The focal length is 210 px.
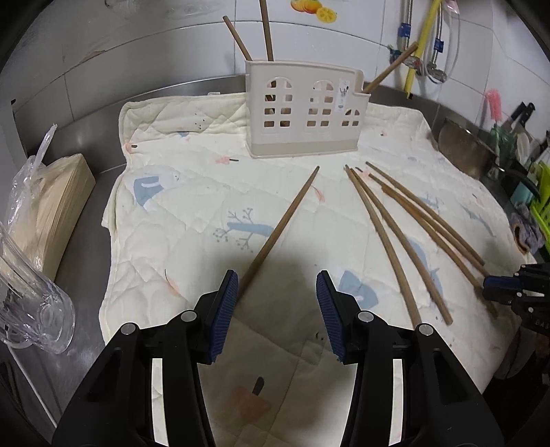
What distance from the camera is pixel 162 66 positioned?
24.4 centimetres

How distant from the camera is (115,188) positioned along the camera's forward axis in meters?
0.211

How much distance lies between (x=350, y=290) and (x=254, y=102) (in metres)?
0.243

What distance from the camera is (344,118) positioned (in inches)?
11.30

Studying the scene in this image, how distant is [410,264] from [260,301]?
0.150m

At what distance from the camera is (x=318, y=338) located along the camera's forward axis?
13.5cm

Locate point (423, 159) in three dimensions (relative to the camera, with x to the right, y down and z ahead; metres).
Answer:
(0.312, -0.135, 0.358)

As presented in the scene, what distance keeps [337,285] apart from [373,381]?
0.125 m

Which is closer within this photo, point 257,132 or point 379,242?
point 379,242

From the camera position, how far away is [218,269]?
0.172m

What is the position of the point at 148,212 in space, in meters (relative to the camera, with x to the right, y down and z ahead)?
(-0.146, -0.011, 0.209)

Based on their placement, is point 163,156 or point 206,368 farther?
point 163,156

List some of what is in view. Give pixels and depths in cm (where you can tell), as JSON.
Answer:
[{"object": "single chopstick", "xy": [282, 227], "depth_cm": 20.9}, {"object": "quilted cloth", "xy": [193, 241], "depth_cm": 19.1}, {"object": "metal bowl", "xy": [464, 148]}, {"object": "cream utensil holder", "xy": [304, 113], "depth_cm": 26.5}, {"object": "clear glass mug", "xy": [34, 309]}]

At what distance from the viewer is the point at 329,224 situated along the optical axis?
0.216 meters

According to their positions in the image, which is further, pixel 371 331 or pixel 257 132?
pixel 257 132

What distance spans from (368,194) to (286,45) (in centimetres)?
30.8

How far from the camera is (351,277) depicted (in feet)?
0.566

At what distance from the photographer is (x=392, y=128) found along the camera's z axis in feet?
1.424
